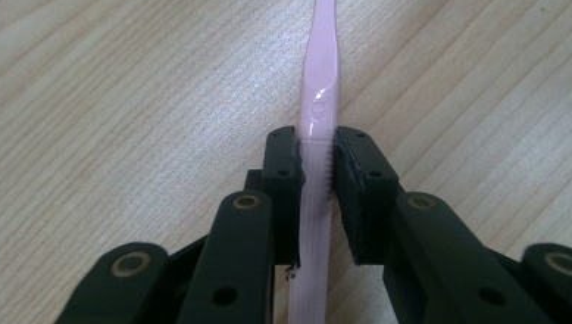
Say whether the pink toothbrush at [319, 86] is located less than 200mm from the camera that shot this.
Yes
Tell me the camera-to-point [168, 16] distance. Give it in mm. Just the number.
110
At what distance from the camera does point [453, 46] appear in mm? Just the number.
108
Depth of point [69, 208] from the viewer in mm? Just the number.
114
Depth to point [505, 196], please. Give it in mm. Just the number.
110
